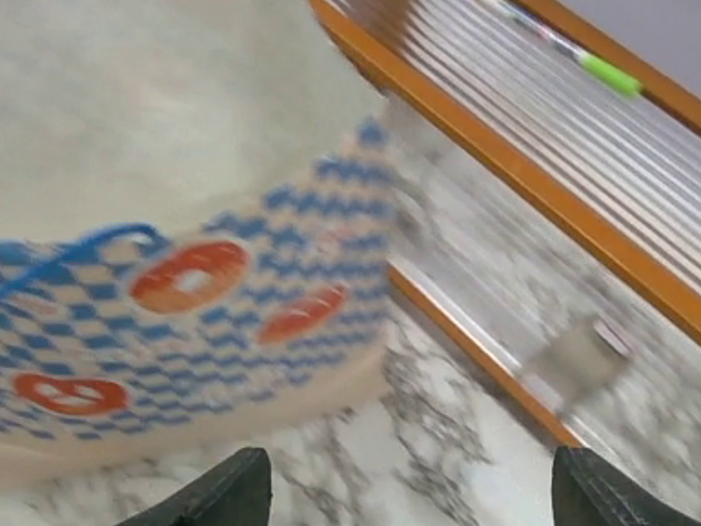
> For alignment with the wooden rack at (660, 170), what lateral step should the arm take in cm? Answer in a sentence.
The side-to-side move that centers the gripper on the wooden rack at (660, 170) is 14.4 cm to the right.
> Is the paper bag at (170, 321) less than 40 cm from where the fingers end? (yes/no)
Yes
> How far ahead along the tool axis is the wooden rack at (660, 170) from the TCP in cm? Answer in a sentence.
The fingertips would draw level with the wooden rack at (660, 170) after a forward move of 29.1 cm.
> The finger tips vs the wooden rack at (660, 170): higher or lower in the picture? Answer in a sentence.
The finger tips are lower in the picture.
